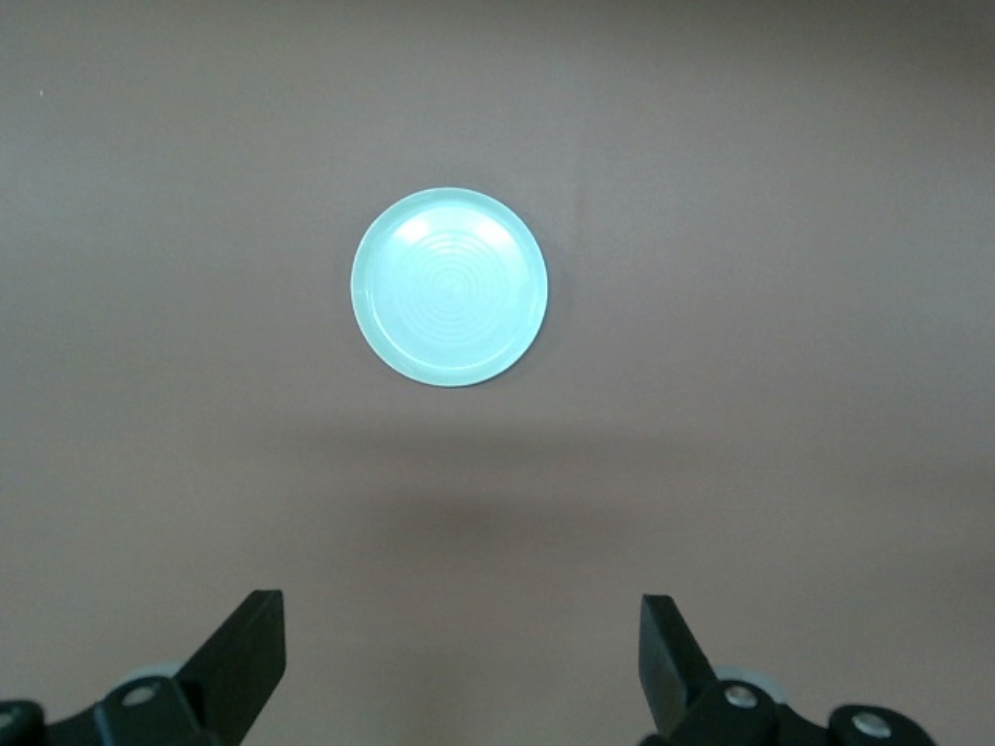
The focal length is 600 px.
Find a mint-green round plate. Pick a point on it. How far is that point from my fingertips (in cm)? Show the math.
Where the fingertips would meet: at (464, 607), depth ~ 16.4 cm
Mint-green round plate: at (446, 268), depth ~ 58.1 cm
Forward = object depth - fingertip depth = 58.1 - 16.4 = 41.7 cm
Right of the fingertips ~ -4.3 cm
Down from the fingertips ~ -17.0 cm
Total distance = sqrt(forward**2 + right**2 + down**2) = sqrt(41.7**2 + (-4.3)**2 + (-17.0)**2) = 45.2 cm
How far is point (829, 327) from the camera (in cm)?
58.4
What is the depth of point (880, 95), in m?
0.557
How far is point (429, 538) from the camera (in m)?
0.617
